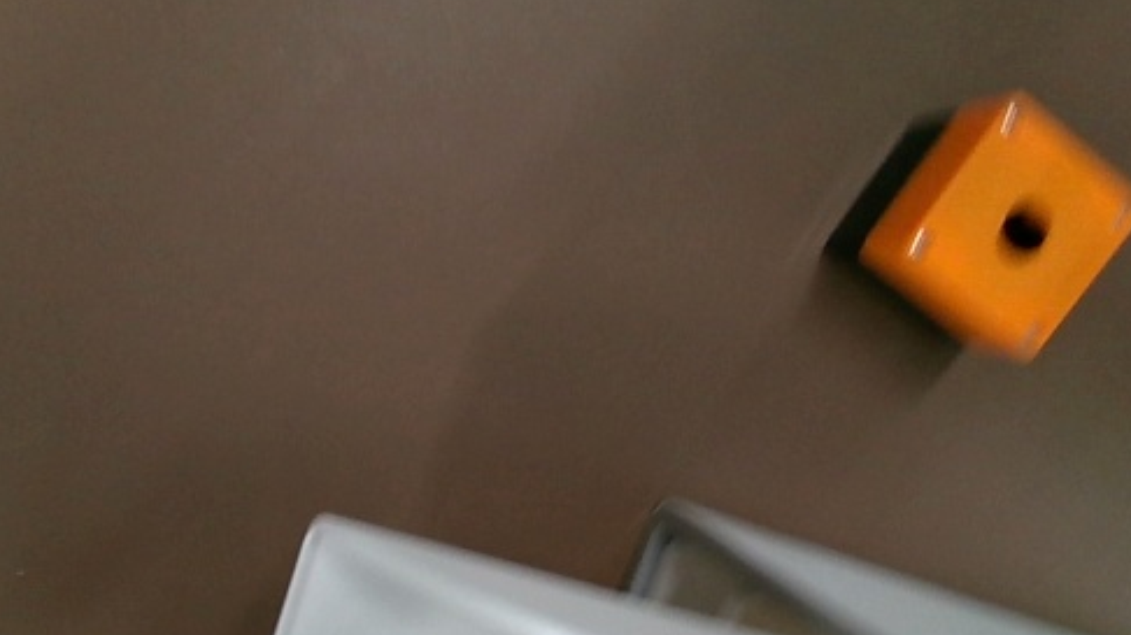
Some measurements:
Hit the orange box at pixel (x=1008, y=217) from its right side, as seen in the image: would it move toward the picture's middle?

yes

If this photo were printed across a two-page spread, which page would the orange box at pixel (x=1008, y=217) be on, right or left?

right

